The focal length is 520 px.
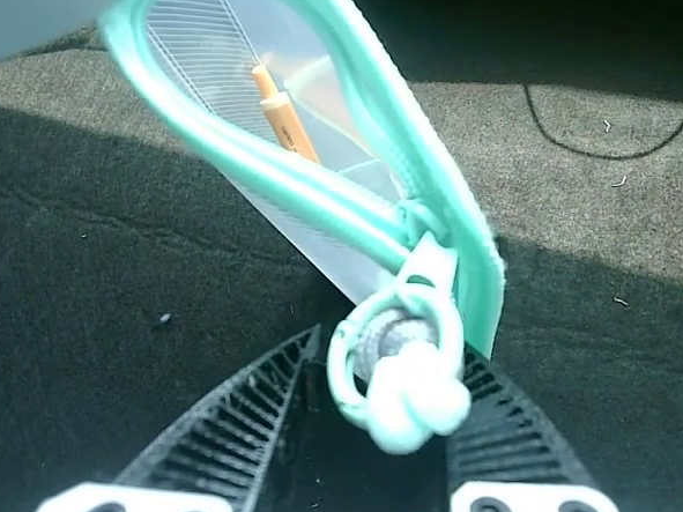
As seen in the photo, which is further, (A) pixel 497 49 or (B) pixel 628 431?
(A) pixel 497 49

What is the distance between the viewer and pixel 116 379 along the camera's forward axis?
12.41 inches

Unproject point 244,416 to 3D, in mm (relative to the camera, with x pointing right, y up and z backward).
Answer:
(-18, -31, -100)

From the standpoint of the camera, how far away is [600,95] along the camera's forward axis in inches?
12.68

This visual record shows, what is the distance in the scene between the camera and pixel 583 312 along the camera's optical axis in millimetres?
280

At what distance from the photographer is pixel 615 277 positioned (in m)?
0.282

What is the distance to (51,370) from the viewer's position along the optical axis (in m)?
0.327

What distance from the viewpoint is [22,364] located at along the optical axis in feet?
1.091

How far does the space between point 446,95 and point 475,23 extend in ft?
0.199

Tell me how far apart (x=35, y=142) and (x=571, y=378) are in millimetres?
397

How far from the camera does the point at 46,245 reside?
35.9 cm

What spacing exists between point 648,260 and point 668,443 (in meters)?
0.093

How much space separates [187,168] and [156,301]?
0.305ft

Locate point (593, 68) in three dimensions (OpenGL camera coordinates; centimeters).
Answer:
(15.8, 11.8, -33.0)

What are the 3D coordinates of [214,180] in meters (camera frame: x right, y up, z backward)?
(-0.084, 0.050, -0.349)

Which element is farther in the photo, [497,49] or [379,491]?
[497,49]

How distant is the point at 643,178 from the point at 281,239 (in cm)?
21.2

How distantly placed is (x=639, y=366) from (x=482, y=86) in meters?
0.195

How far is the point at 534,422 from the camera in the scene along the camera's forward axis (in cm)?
9.7

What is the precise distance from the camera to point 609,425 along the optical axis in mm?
258
